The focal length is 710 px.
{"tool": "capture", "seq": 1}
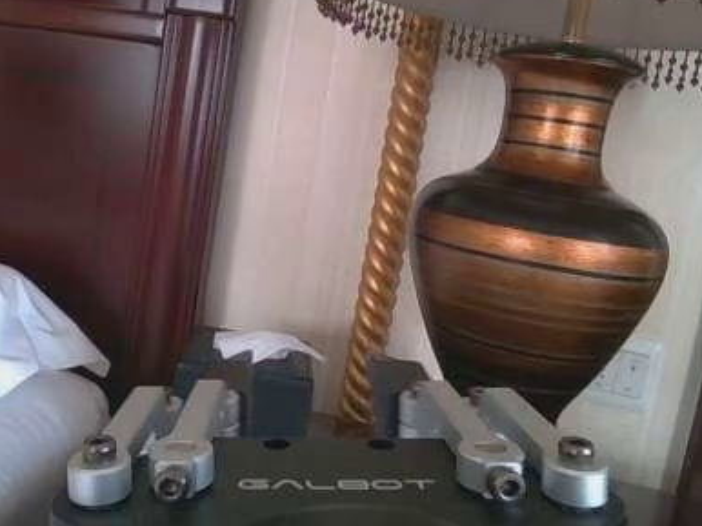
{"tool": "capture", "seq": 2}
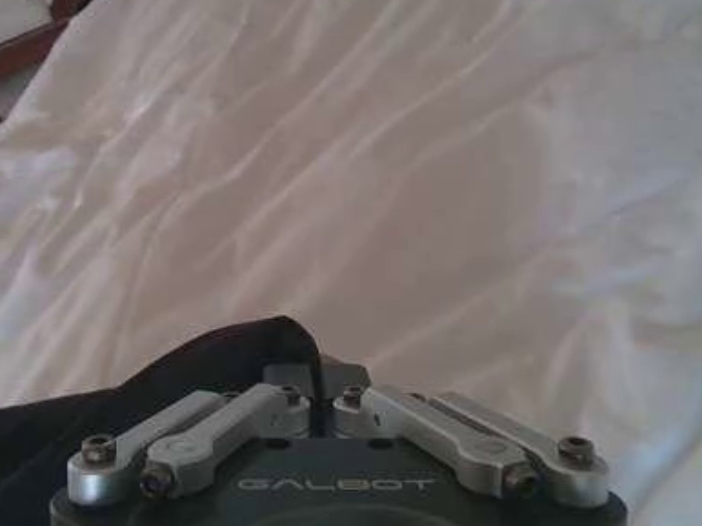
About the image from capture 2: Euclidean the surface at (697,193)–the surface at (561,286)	11 cm.
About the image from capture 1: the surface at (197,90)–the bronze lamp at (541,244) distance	44 cm.
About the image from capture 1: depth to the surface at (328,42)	85 cm.
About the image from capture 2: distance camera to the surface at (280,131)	76 cm.
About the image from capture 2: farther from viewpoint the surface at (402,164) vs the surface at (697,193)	The surface at (402,164).
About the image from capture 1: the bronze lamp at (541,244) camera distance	54 cm.
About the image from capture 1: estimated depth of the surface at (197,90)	79 cm.
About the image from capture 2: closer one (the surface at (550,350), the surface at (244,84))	The surface at (550,350).
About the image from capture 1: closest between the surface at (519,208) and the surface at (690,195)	The surface at (519,208).
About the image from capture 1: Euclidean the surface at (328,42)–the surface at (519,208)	40 cm.
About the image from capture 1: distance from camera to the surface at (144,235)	83 cm.
